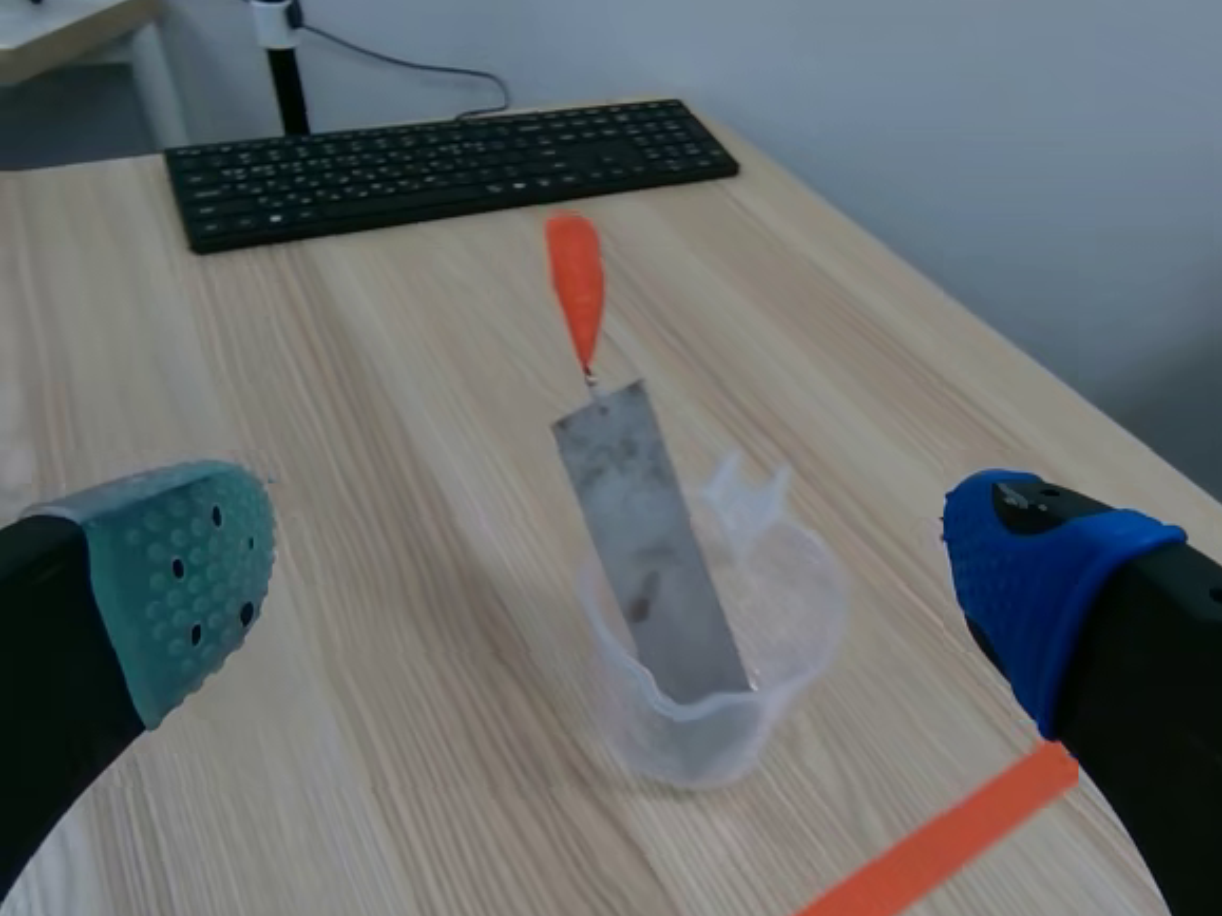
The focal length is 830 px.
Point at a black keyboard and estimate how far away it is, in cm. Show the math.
Pixel: (452, 167)
Opposite edges: (175, 203), (703, 125)
Span in pixels = √((703 − 175)² + (203 − 125)²) = 534 px
Real span ≈ 41.4 cm
Distance = focal length × real span / span in pixels = 830 × 41.4 / 534 = 64.3 cm
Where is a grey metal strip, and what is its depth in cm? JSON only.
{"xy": [642, 537], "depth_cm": 29.7}
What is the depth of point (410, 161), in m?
0.607
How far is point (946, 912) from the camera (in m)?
0.306
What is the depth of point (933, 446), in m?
0.488
